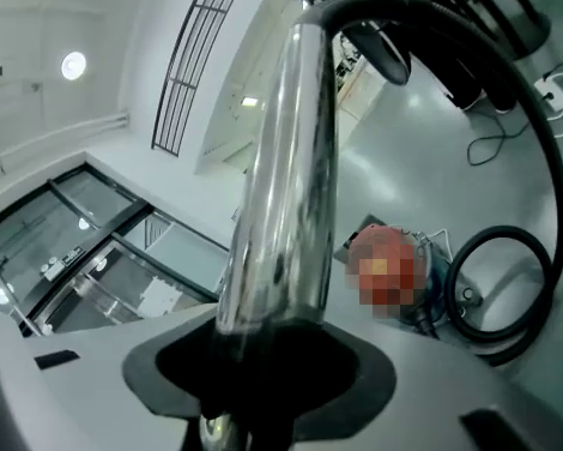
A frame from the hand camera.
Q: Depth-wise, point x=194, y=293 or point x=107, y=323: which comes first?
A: point x=107, y=323
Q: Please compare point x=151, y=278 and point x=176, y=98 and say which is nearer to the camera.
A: point x=151, y=278
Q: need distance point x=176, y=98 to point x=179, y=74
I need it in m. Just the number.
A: 0.50
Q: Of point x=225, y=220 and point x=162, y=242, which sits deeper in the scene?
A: point x=225, y=220
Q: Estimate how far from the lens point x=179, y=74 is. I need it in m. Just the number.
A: 2.58
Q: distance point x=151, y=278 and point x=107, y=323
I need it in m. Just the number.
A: 0.85
